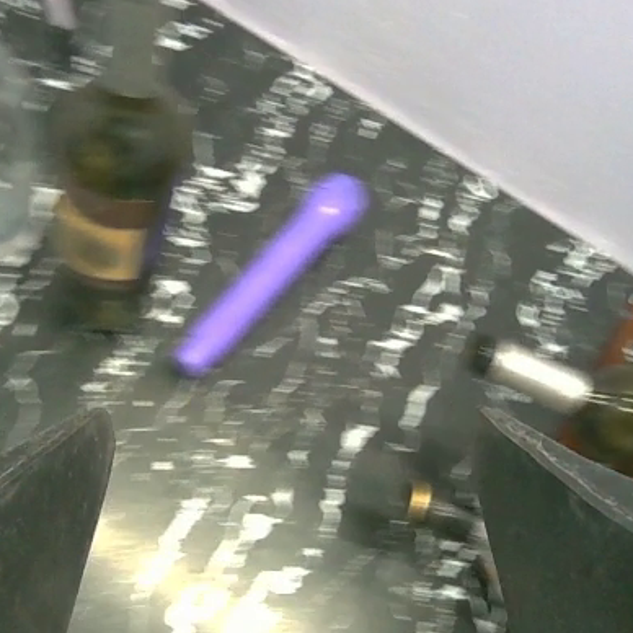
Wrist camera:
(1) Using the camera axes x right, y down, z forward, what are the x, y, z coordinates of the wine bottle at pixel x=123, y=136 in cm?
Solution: [-8.7, -10.2, 31.9]
